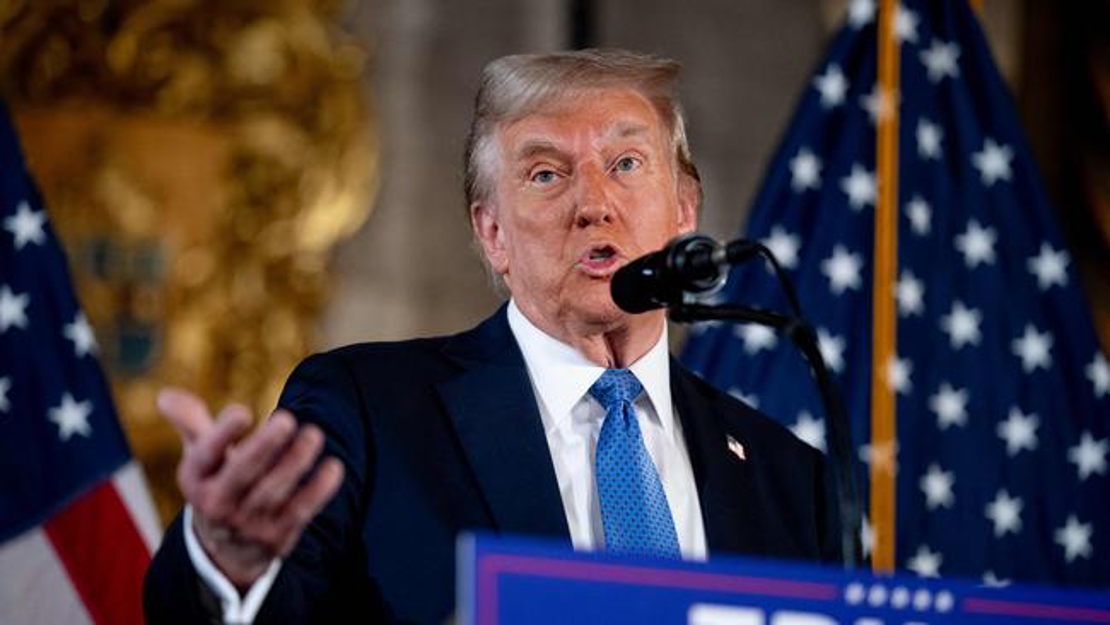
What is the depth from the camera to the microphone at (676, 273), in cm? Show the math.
Opposite edges: (611, 297), (758, 242)
Actual size across the line of sight ≈ 19.2 cm
Apparent size = √((758 − 611)² + (297 − 242)²) = 157 px
Focal length ≈ 3050 px
Distance = focal length × actual size / apparent size = 3050 × 19.2 / 157 = 373.0 cm
